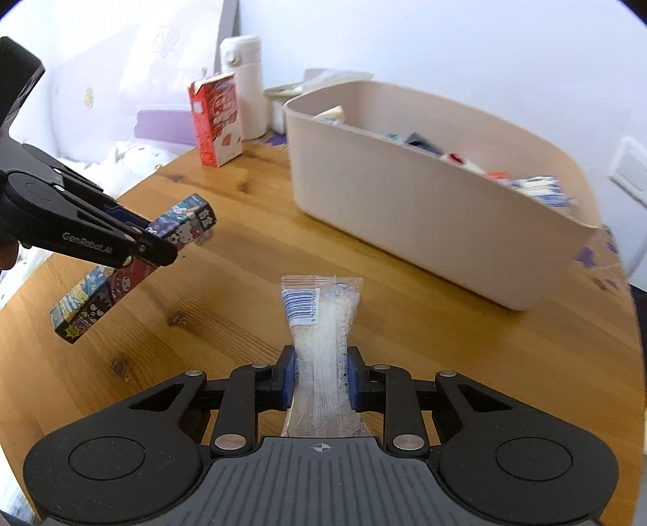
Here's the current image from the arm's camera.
> Depth estimate for point column 385, row 325, please. (Unit: cm)
22.2 centimeters.
> need distance point column 524, row 296 to point column 584, row 345
(Unit: cm)
11.2 centimeters.
> Which of point column 100, row 382 and point column 524, row 296 is at the front, depth-wise?
Point column 100, row 382.
> does point column 299, row 244 sit closer to the lens than point column 420, row 236 does
No.
